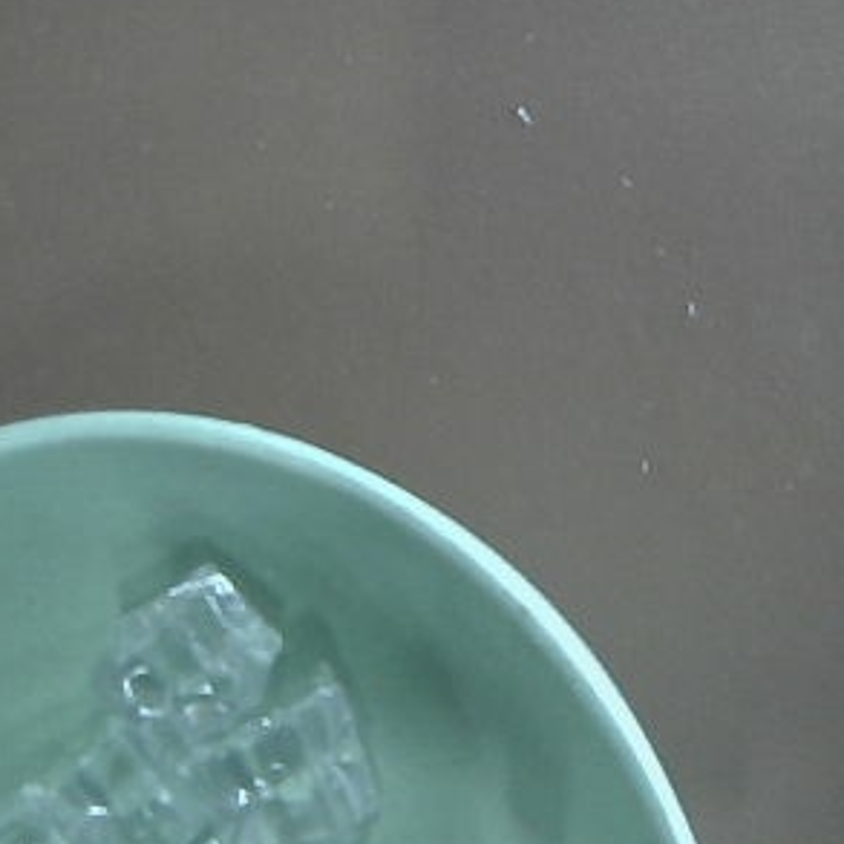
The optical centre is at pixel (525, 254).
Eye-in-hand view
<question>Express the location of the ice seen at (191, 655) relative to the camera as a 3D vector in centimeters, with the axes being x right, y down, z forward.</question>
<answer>(-4.9, 5.8, 19.4)</answer>
